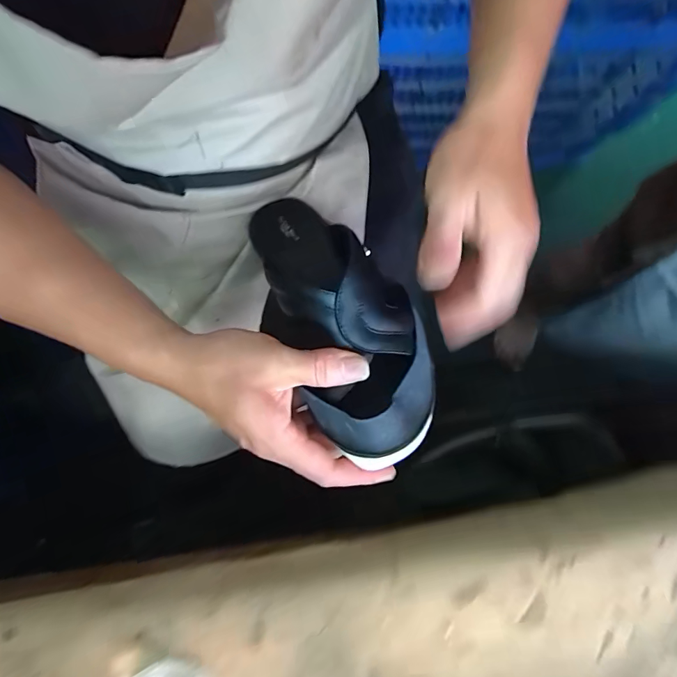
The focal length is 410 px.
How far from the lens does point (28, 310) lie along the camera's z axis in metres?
0.266

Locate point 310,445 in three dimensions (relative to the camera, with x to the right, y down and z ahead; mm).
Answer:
(-18, 69, 263)

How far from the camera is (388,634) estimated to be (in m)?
0.293

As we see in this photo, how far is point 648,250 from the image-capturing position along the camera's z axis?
0.388 meters

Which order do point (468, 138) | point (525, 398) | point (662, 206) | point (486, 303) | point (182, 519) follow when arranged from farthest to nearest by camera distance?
point (525, 398), point (182, 519), point (662, 206), point (486, 303), point (468, 138)

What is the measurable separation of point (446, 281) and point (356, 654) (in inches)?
10.53

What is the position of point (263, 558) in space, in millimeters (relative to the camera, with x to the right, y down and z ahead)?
(-60, 177, 328)

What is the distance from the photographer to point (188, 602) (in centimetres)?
30.4

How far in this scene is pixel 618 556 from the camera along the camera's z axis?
0.297m

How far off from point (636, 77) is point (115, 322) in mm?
1078

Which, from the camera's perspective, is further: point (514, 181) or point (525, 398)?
point (525, 398)

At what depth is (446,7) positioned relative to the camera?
570 millimetres

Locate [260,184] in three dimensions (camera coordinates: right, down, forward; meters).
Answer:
(-0.073, -0.145, 0.386)

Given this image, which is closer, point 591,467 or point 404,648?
point 404,648

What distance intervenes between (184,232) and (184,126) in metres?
0.112

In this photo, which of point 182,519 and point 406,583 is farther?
point 182,519

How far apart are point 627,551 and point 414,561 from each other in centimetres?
15.4

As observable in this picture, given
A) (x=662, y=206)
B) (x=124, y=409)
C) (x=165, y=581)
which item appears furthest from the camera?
(x=124, y=409)

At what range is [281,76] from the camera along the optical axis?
0.262 metres

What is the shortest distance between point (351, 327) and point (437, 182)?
107 mm

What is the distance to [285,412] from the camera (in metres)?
0.262

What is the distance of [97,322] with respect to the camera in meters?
0.254

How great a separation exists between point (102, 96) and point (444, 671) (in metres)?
0.413
